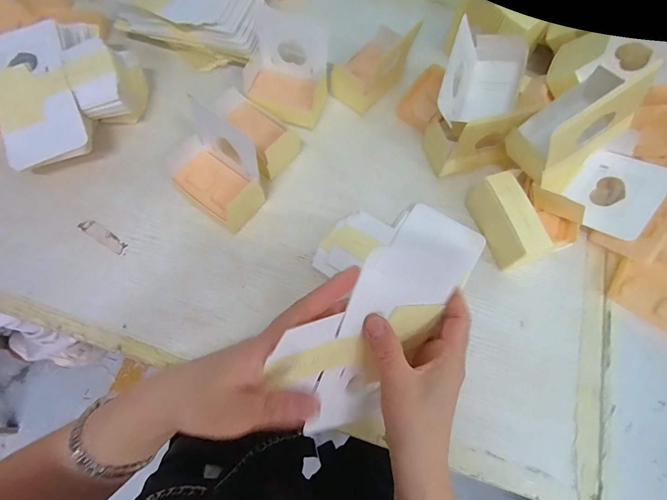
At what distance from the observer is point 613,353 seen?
0.383m

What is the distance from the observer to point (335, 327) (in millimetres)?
239

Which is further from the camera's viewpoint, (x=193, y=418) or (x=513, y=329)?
(x=513, y=329)

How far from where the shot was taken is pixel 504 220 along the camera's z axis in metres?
0.383

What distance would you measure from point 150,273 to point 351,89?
0.351m

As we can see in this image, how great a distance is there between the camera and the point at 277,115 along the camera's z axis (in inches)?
18.59

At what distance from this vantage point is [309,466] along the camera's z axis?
0.570m

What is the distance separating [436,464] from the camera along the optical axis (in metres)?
0.250

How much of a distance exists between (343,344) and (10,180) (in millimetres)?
487

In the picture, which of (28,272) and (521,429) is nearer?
(521,429)

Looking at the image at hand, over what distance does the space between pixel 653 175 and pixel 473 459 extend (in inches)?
14.43

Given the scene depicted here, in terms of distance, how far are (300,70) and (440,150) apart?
21.6 centimetres

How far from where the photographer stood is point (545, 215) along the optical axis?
0.440 metres

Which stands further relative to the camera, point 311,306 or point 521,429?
point 521,429

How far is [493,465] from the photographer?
34.5 centimetres

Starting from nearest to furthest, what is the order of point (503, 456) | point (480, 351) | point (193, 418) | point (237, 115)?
point (193, 418) → point (503, 456) → point (480, 351) → point (237, 115)

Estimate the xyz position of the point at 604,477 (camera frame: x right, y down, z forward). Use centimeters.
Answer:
(26.3, 22.0, 34.2)

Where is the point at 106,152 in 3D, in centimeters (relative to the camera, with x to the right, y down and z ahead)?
(-30.4, -13.2, 47.4)

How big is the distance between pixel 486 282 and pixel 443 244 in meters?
0.065

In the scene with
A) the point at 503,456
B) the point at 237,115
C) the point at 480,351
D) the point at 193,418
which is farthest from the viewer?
the point at 237,115

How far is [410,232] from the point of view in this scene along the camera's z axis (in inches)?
16.63

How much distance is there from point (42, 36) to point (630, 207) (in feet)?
2.386

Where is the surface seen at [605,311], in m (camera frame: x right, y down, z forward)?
(0.309, 0.070, 0.401)
